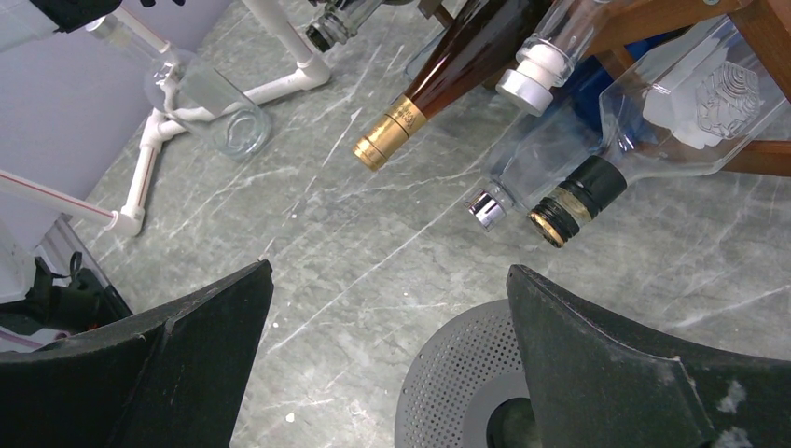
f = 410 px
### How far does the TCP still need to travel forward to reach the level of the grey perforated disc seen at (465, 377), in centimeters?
The forward offset of the grey perforated disc seen at (465, 377) from the gripper's fingertips along the gripper's pointing direction is 2.7 centimeters.

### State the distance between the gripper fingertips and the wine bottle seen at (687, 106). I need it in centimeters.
Distance from the claw tips to the wine bottle seen at (687, 106) is estimated at 18.8 centimeters.

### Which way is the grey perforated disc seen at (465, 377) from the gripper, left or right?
Horizontally, the grey perforated disc seen at (465, 377) is offset from the gripper to the right.

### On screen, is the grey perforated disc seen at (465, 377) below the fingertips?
Yes.

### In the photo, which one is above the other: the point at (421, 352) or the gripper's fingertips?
The gripper's fingertips appear above the point at (421, 352) in the photo.

